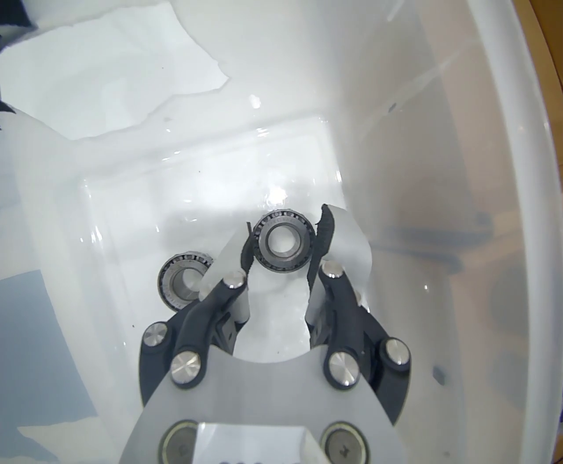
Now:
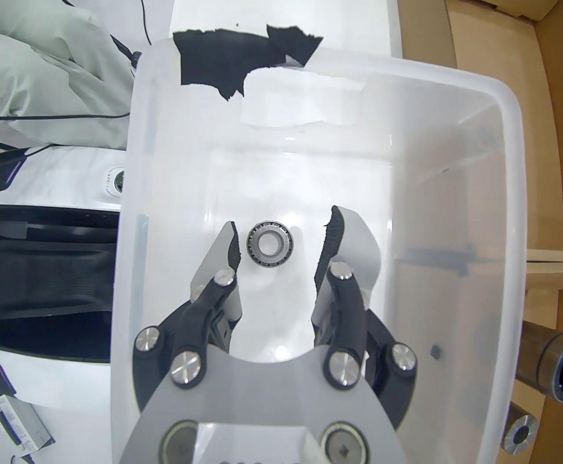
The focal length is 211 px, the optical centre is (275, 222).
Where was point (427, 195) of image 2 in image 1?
[379, 153]
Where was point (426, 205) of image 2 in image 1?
[381, 169]
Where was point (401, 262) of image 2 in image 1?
[372, 248]
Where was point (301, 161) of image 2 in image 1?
[199, 155]
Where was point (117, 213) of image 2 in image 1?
hidden
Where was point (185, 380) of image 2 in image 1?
on the gripper
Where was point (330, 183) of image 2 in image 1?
[249, 172]
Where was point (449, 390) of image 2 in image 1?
[464, 422]
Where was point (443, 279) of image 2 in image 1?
[428, 278]
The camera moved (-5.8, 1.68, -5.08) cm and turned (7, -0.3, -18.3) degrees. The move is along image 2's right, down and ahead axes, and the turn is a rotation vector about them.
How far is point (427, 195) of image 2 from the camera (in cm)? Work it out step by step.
Same point in image 1: (379, 153)
Lens distortion: too large to triangulate
Estimated depth ≈ 15.3 cm
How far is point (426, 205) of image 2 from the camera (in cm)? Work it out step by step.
Same point in image 1: (381, 169)
Lens distortion: too large to triangulate
Estimated depth ≈ 15.4 cm
